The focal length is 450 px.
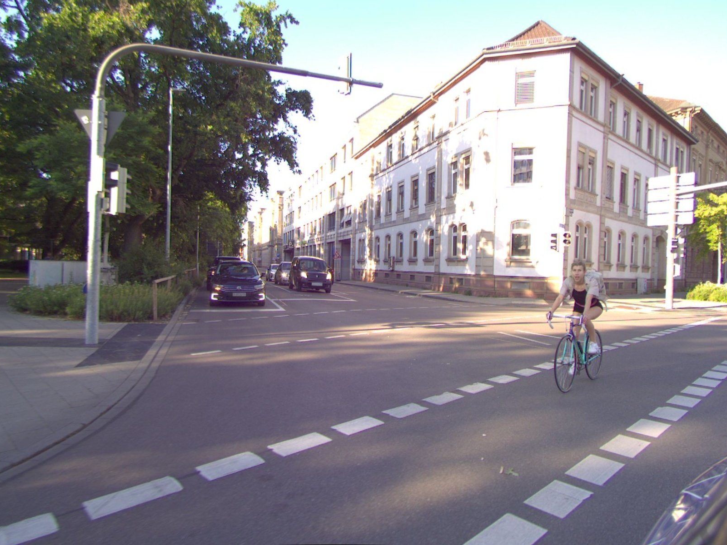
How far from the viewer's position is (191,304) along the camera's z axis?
46.7ft

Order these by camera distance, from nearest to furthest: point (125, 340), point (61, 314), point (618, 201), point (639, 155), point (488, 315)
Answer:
point (125, 340) → point (61, 314) → point (488, 315) → point (618, 201) → point (639, 155)

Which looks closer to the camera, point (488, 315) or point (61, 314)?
point (61, 314)

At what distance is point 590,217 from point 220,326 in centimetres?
2166

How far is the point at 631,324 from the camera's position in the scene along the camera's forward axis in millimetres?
13051

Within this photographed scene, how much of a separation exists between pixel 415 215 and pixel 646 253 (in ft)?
51.0

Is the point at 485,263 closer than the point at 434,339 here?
No

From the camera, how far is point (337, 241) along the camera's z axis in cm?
5181

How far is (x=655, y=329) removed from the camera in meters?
12.0

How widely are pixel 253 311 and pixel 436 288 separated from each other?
17425 mm

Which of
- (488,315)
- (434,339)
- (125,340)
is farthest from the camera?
(488,315)

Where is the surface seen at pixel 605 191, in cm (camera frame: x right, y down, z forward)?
(1336, -434, 2586)

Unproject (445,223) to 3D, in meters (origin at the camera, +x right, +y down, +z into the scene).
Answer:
(4.97, -2.86, 27.74)

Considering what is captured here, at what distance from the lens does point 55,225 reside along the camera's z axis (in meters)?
42.0

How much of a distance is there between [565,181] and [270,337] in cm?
1904

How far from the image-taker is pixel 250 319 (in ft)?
36.7

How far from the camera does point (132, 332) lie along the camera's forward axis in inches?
342

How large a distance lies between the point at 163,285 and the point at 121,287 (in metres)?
1.14

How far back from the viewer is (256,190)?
106 feet

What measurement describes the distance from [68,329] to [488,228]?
1961 cm

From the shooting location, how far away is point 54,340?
763cm

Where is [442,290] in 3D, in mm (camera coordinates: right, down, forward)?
(4586, 1026, 26613)

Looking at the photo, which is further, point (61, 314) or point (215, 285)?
point (215, 285)
